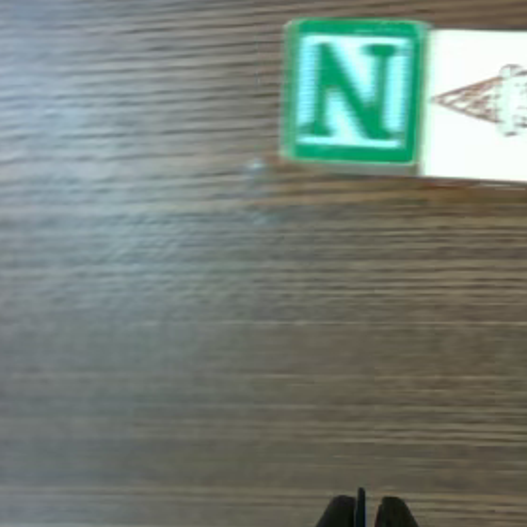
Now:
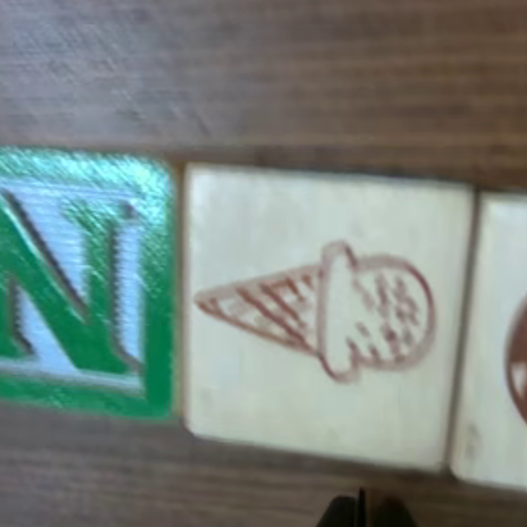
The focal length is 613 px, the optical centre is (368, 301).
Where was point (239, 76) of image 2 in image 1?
[414, 12]
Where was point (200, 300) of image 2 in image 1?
[434, 98]
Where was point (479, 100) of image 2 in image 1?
out of view
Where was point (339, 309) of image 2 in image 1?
[508, 98]
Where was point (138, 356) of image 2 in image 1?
[397, 128]
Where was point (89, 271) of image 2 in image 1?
[372, 83]
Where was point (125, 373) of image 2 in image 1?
[389, 138]
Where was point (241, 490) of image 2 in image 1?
[404, 278]
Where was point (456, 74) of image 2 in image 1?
out of view
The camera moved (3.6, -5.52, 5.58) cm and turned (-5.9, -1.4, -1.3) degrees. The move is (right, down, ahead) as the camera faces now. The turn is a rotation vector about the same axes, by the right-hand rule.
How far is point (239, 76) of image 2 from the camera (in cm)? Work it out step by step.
Same point in image 1: (414, 12)
Lens distortion: small
Without the rotation = (414, 12) rotated by (5.9, 1.4, 1.3) degrees = (440, -69)
Shift in x = 440 - 239 = 201 px
Pixels from centre = 440 - 368 = 72 px
Depth = (focal length * move right - pixels from centre * move ahead) / shift = (613 * 3.6 - 72 * 5.58) / 201 = (2206.8 - 401.76) / 201 = 1805.04 / 201 = 9.0 cm
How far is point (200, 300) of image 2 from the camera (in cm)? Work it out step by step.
Same point in image 1: (434, 98)
Lens distortion: small
Without the rotation = (434, 98) rotated by (5.9, 1.4, 1.3) degrees = (458, 26)
Shift in y = 26 - 300 = -274 px
Pixels from centre = 26 - 301 = -275 px
Depth = (focal length * move down - pixels from centre * move ahead) / shift = (613 * (-5.52) - (-275) * 5.58) / (-274) = (-3383.76 - (-1534.5)) / (-274) = -1849.26 / (-274) = 6.7 cm
